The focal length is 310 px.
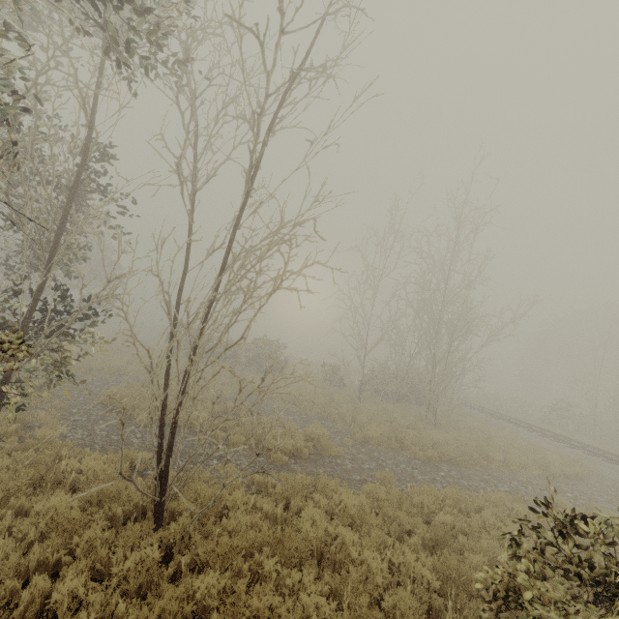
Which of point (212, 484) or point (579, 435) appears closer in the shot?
point (212, 484)

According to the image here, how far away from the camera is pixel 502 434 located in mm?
18641

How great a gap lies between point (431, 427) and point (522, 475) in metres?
4.72

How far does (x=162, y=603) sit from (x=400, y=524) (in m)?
5.35

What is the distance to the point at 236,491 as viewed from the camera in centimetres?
655

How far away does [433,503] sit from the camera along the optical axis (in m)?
8.84

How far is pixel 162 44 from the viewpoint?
246 inches

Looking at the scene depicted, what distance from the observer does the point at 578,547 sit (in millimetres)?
3486

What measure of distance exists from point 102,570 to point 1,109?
6225 mm

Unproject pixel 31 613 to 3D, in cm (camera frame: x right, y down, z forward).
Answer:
(-330, 360, 367)

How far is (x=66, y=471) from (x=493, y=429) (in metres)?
22.0

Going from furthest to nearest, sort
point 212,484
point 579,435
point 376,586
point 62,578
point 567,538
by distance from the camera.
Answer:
point 579,435
point 212,484
point 376,586
point 62,578
point 567,538

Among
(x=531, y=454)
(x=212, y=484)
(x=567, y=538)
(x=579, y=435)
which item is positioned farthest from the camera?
(x=579, y=435)

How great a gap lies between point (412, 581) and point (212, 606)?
3538mm

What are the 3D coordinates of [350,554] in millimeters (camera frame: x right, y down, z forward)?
(750, 4475, 5648)

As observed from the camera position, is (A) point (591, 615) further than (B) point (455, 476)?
No

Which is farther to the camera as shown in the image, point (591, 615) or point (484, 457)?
point (484, 457)

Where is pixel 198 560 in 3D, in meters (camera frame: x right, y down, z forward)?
(-1.75, 3.97, 4.89)

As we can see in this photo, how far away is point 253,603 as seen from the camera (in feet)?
13.0

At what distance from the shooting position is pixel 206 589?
4.28m

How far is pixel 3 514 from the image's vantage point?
512cm

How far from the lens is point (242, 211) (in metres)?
5.79

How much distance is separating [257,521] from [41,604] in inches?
126
